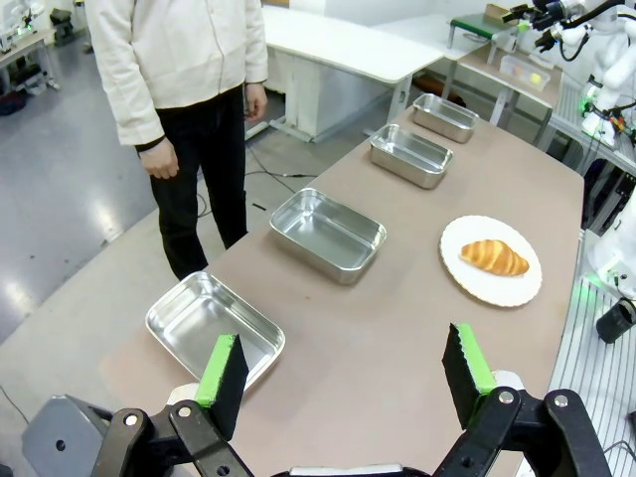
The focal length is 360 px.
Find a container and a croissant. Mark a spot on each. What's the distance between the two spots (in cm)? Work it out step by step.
Container: at (332, 238), depth ≈ 65.9 cm
Croissant: at (491, 255), depth ≈ 61.7 cm
Gap in the image plane ≈ 29.7 cm
Depth gap = 65.9 − 61.7 = 4.2 cm
Straight-line distance = √(gap in the image plane² + depth gap²) = √(29.7² + 4.2²) = 30.0 cm
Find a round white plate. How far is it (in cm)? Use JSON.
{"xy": [493, 288], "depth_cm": 60.6}
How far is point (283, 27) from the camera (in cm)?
155.1
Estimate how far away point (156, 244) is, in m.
1.752
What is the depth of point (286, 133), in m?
2.487
